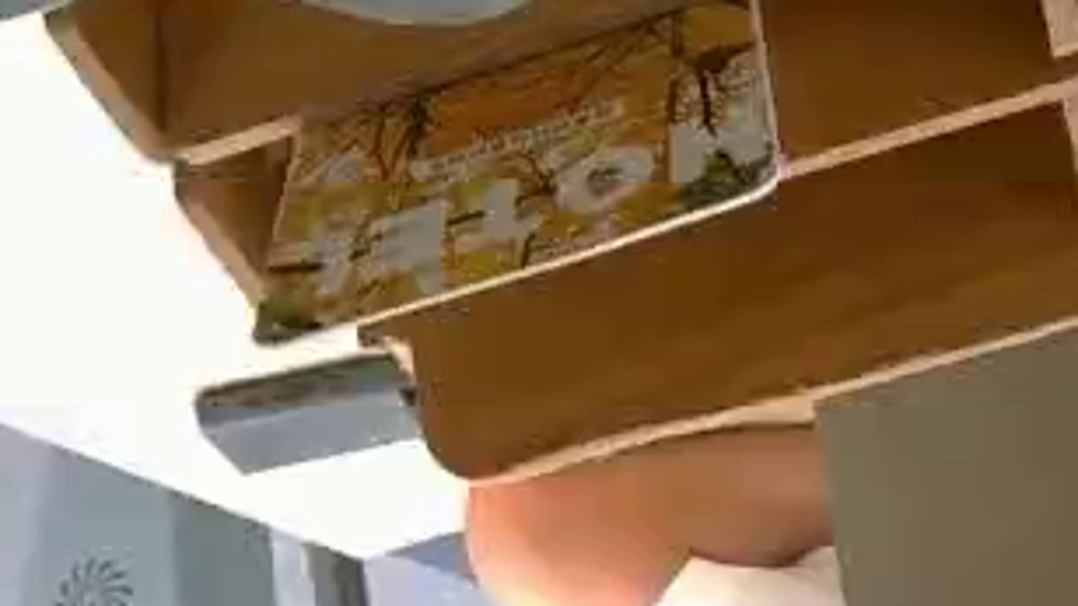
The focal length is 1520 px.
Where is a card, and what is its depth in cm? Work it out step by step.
Position in the image: (582, 148)
Opposite edges: (272, 248), (771, 86)
Size in the image = sqrt((771 - 272)^2 + (248 - 86)^2) = 525 px
Real size: about 5.5 cm
Depth = focal length * real size / size in the image = 1520 * 5.5 / 525 = 15.9 cm
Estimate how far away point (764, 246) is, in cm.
21.0
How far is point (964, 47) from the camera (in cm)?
17.7
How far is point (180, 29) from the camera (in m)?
0.180
